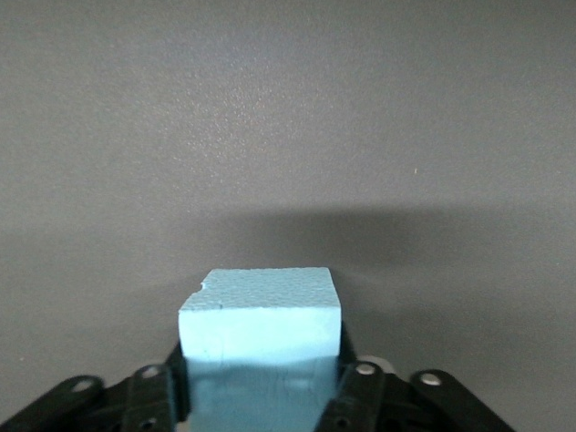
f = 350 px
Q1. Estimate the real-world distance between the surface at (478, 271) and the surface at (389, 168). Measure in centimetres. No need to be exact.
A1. 7 centimetres

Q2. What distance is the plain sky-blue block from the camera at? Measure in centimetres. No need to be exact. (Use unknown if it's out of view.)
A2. It's roughly 12 centimetres from the lens.

